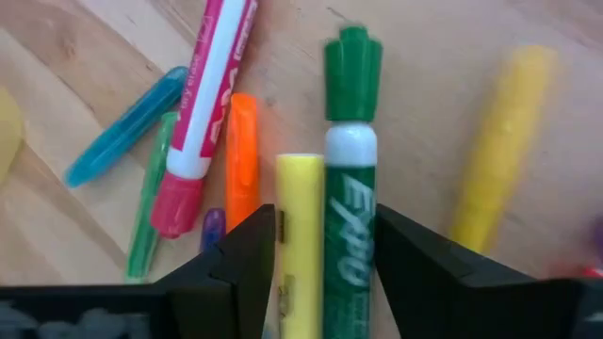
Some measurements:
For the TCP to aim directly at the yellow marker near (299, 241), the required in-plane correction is 1 centimetre to the left and 0 centimetres down.
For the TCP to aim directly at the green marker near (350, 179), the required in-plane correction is 0 centimetres to the right and 2 centimetres up.
